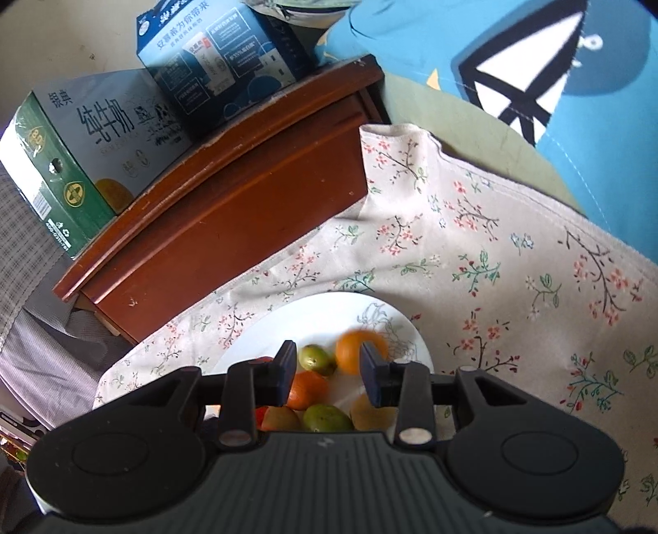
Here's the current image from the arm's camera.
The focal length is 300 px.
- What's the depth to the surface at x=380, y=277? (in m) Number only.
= 0.265
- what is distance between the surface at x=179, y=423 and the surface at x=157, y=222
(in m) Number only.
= 0.304
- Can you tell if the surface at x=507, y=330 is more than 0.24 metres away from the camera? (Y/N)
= N
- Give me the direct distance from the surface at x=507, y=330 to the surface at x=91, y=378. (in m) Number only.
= 0.693
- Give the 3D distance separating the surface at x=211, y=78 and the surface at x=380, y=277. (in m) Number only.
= 0.436
